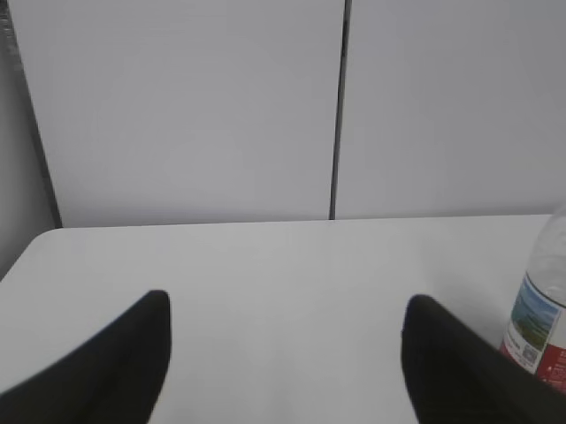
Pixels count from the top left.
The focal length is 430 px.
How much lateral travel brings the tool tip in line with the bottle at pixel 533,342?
Right: 18.0 centimeters.
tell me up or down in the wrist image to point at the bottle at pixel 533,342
Down.
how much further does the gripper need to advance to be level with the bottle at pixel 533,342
Approximately 16.2 centimeters.
